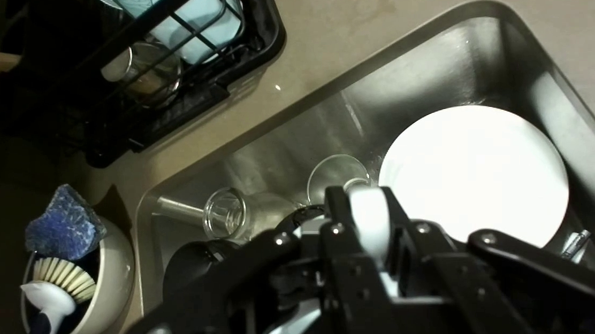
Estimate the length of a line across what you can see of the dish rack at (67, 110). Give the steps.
Physical size ≈ 24.8 cm
Opposite edges: (1, 75), (245, 75)
Size in pixels = 245 - 1 = 244 px
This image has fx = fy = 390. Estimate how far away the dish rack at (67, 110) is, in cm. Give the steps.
Distance from the camera = focal length · physical size / size in pixels = 390 · 24.8 / 244 = 39.6 cm
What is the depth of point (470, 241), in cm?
12.5
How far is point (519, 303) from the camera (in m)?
0.12
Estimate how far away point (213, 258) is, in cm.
33.4
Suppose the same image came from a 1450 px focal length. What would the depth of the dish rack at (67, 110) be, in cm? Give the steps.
Distance from the camera = focal length · physical size / size in pixels = 1450 · 24.8 / 244 = 147.4 cm
